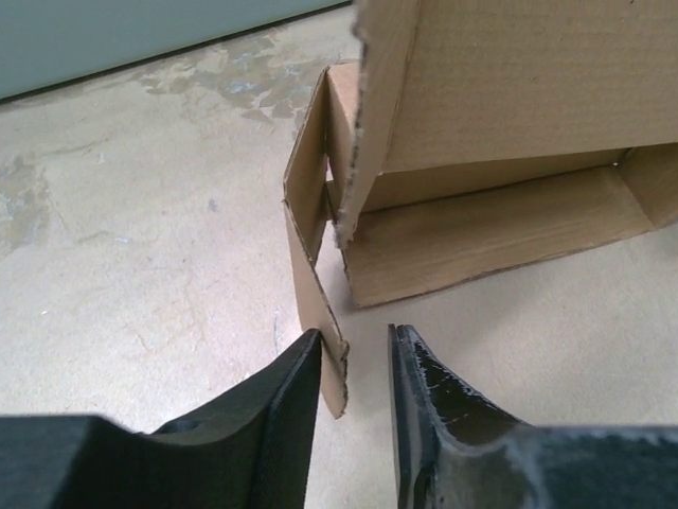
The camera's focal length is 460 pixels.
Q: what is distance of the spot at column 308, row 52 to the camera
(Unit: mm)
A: roughly 351 millimeters
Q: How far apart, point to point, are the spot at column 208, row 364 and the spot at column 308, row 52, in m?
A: roughly 0.245 meters
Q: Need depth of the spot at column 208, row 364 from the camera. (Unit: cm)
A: roughly 22.6 centimeters
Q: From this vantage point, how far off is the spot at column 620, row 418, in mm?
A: roughly 188 millimeters
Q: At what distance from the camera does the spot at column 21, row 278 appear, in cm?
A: roughly 26.6 centimeters
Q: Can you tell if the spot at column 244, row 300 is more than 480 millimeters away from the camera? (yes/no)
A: no
